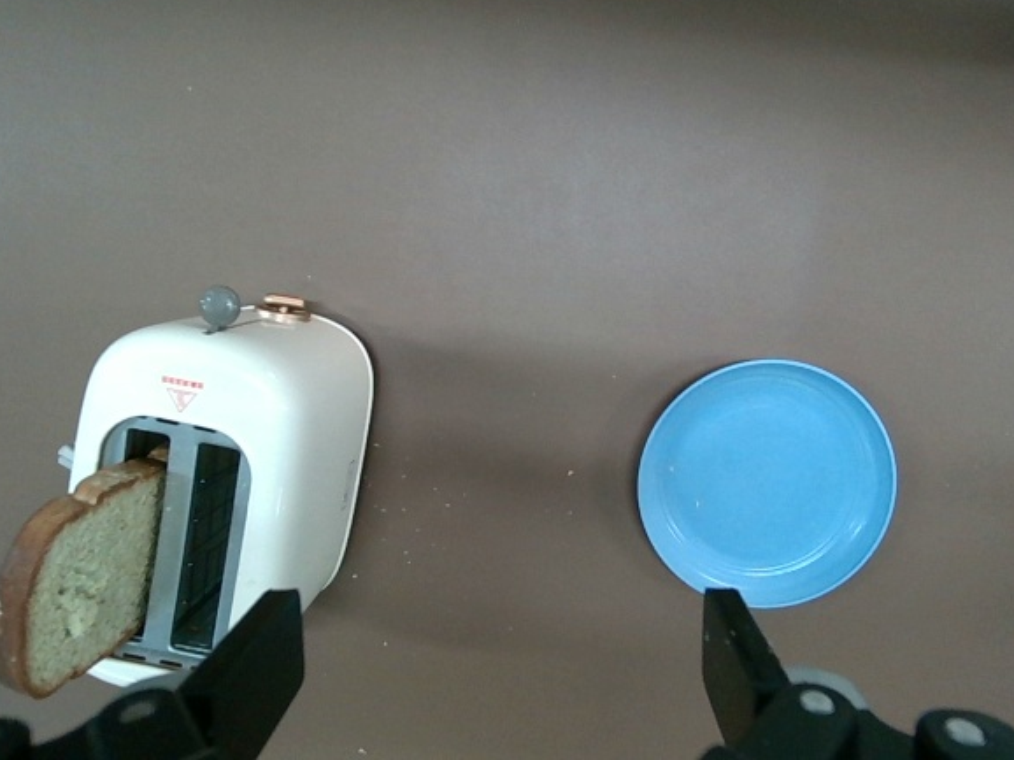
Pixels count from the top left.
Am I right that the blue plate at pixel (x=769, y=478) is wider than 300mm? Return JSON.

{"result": false}

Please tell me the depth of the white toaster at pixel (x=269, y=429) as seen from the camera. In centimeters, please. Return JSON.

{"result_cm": 38.0}

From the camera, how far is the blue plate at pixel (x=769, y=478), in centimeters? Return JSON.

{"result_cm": 53.9}

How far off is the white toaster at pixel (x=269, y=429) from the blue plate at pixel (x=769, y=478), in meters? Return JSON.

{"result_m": 0.373}

